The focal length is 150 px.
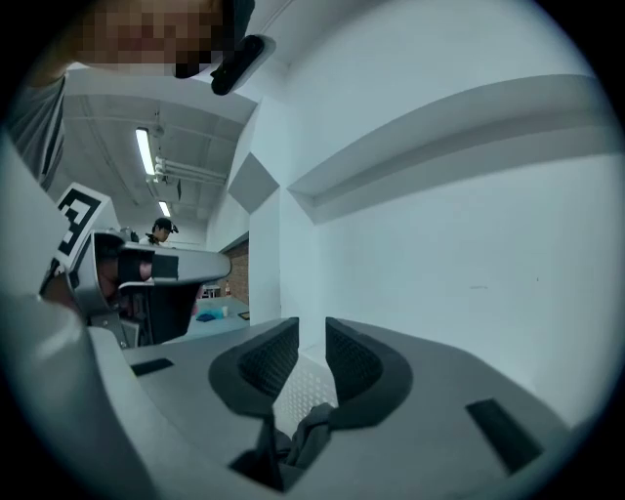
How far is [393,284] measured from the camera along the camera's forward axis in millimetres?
413

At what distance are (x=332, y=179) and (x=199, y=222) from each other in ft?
18.200

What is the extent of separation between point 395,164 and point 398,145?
0.069m

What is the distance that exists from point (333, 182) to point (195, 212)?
5136mm

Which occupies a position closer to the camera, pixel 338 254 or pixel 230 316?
pixel 338 254

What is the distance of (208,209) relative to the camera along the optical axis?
12.576ft

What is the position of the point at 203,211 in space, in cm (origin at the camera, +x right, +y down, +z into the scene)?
(-335.9, -114.6, 390.2)

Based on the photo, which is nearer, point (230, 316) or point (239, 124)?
point (230, 316)

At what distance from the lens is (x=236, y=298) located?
1.616 m

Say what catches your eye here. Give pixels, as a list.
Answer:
- grey cloth (310, 424)

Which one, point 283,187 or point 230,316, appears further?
point 230,316

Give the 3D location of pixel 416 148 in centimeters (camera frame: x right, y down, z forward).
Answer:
(33.1, -31.5, 35.6)

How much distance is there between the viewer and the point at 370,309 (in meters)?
0.460

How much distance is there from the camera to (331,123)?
1.394ft

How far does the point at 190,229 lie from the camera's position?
4171 millimetres

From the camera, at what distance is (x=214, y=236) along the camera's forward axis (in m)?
2.629

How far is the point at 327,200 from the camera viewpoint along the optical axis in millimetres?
636

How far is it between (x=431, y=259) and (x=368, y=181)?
0.336 meters
